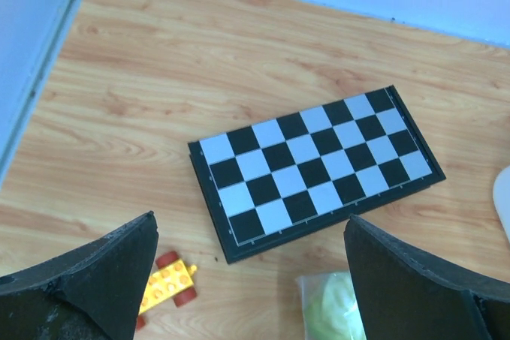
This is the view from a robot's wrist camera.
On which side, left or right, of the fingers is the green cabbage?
right
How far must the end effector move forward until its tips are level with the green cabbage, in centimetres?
2.3 centimetres
